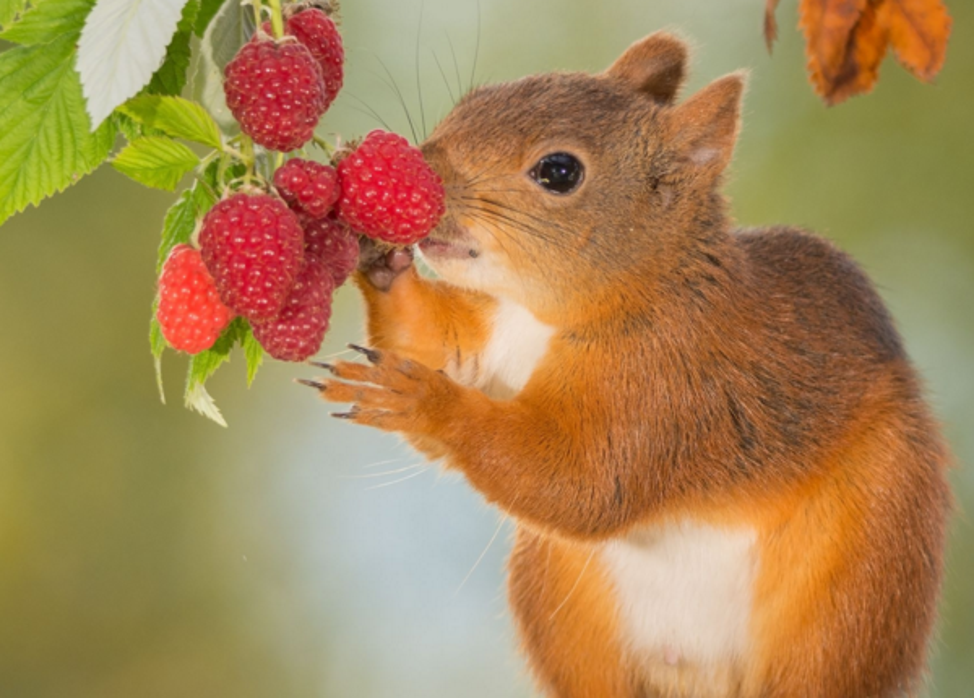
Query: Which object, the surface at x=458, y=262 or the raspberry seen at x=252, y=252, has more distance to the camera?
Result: surface at x=458, y=262
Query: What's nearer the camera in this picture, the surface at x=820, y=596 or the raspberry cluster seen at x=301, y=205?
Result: raspberry cluster seen at x=301, y=205
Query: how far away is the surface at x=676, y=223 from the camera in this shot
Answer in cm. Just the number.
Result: 35.9
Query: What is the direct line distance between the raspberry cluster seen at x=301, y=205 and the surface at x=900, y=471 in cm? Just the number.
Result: 16.1
